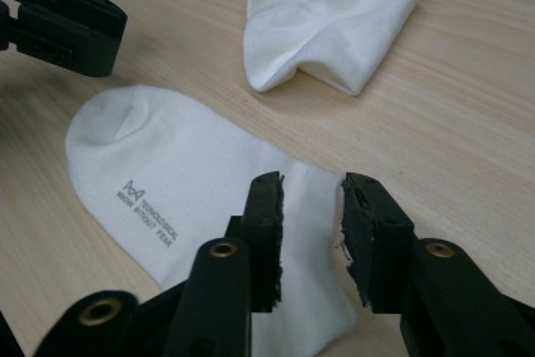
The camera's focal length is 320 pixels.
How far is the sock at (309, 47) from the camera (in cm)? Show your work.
Actual size: about 7.5 cm
Endpoints: (244, 47), (388, 47)
Size in the image = 388 - 244 = 144 px
Depth = focal length * actual size / size in the image = 320 * 7.5 / 144 = 16.7 cm
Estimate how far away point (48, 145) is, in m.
0.190
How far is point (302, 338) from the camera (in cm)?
12.0
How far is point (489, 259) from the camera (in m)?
0.121
